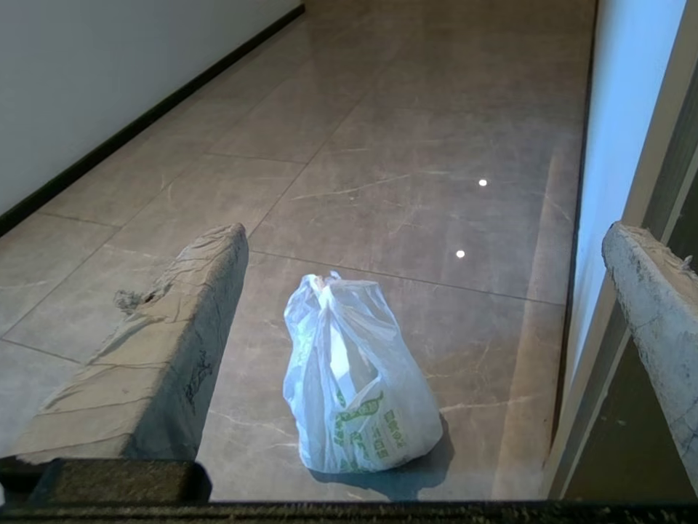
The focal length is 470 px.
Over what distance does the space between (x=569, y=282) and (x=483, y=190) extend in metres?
0.411

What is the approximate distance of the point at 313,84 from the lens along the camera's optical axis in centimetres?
204.4

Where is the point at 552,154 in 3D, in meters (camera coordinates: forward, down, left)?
(1.411, -0.334, -0.634)

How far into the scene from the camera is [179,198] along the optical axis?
1.540 meters

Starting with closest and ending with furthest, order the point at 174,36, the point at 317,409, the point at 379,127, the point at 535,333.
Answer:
the point at 317,409 < the point at 535,333 < the point at 379,127 < the point at 174,36

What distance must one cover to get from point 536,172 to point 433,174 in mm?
307

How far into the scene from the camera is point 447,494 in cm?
75.7

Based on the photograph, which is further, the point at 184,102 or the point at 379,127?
the point at 184,102

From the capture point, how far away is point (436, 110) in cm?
172.7

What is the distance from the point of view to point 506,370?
2.974ft

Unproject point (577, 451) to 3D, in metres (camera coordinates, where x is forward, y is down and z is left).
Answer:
(0.521, 0.221, -0.266)

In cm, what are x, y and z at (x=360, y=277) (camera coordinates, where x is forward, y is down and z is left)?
(115.6, 3.9, -3.0)

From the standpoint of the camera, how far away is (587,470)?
1.739 ft

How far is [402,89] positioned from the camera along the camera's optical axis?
1891mm

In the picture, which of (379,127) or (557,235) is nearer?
(557,235)

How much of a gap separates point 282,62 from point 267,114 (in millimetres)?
539

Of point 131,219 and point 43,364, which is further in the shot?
point 131,219

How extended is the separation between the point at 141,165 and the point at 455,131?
112.0 centimetres

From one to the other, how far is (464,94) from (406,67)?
38.3cm

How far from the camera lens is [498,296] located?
1.044 m

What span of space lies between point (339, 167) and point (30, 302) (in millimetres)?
932

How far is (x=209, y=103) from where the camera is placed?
2050mm

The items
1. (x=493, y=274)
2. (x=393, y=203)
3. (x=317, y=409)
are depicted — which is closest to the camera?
(x=317, y=409)
